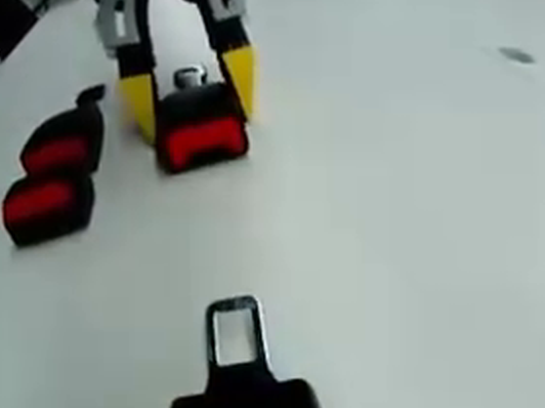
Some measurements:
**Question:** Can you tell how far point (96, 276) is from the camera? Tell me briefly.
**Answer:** The z-distance from the camera to point (96, 276) is 185 mm.

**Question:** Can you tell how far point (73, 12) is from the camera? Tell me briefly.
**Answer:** The z-distance from the camera to point (73, 12) is 783 mm.

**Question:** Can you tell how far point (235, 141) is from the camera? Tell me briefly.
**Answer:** The z-distance from the camera to point (235, 141) is 227 mm.

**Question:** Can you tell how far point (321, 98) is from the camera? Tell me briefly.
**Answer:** The z-distance from the camera to point (321, 98) is 287 mm.

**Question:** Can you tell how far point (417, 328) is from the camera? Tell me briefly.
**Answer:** The z-distance from the camera to point (417, 328) is 147 mm.

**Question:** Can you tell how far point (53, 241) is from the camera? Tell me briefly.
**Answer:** The z-distance from the camera to point (53, 241) is 208 mm.

